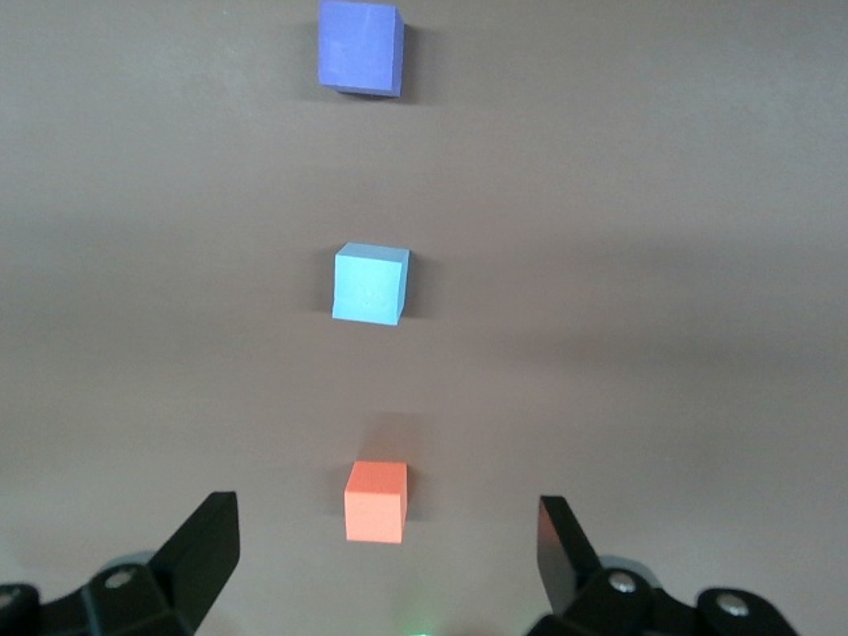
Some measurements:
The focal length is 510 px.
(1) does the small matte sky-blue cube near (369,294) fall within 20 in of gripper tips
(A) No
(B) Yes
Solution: (B) Yes
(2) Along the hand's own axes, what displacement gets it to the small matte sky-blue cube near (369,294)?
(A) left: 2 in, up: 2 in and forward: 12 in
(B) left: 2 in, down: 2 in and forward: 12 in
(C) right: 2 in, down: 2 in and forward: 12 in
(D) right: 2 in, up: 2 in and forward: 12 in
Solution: (A) left: 2 in, up: 2 in and forward: 12 in
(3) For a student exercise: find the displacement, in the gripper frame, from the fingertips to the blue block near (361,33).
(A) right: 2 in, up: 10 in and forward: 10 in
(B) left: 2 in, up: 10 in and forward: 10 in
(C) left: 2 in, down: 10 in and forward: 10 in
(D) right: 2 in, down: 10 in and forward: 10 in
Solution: (B) left: 2 in, up: 10 in and forward: 10 in
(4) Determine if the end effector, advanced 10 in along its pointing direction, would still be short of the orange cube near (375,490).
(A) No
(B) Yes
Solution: (B) Yes
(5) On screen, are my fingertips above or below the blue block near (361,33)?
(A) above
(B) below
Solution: (B) below
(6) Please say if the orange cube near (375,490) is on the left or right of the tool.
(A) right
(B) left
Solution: (B) left
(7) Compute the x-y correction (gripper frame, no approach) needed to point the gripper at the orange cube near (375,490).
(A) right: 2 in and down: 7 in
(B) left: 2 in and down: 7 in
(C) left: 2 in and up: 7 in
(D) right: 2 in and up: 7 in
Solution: (B) left: 2 in and down: 7 in
